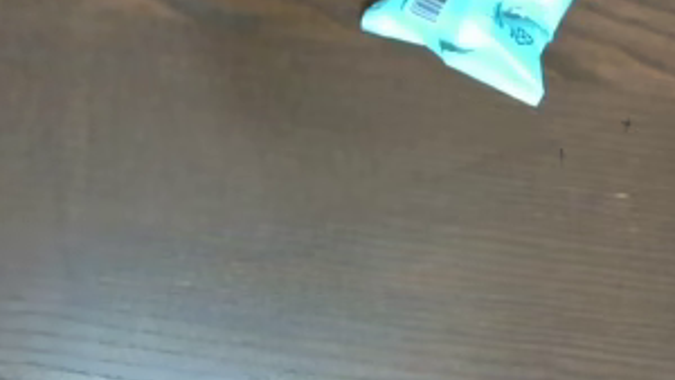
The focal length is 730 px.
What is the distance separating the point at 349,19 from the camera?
0.336 m

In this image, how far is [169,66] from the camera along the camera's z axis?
12.78 inches

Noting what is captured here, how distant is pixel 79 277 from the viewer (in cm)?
31.8

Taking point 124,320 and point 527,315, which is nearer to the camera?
point 124,320

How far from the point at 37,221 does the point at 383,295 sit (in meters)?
0.152

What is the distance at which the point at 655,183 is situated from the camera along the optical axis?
355mm

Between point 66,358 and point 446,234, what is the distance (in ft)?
0.572

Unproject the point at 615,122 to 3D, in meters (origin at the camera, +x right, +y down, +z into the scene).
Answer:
(0.138, -0.033, 0.353)

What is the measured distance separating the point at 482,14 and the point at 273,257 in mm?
140

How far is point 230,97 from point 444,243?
11.8cm

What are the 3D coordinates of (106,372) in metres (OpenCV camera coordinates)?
(-0.098, 0.078, 0.318)

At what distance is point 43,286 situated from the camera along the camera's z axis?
1.036ft

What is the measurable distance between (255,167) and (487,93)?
114 mm

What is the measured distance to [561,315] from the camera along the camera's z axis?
347 millimetres

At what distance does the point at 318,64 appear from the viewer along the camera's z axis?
33.3 cm

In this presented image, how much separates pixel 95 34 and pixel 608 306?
10.57 inches

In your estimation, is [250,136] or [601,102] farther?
[601,102]

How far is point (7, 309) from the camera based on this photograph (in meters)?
0.314

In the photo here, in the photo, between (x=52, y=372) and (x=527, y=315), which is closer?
(x=52, y=372)

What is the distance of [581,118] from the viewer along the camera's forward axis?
1.149ft

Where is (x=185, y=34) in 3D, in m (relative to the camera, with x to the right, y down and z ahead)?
(-0.066, -0.068, 0.326)
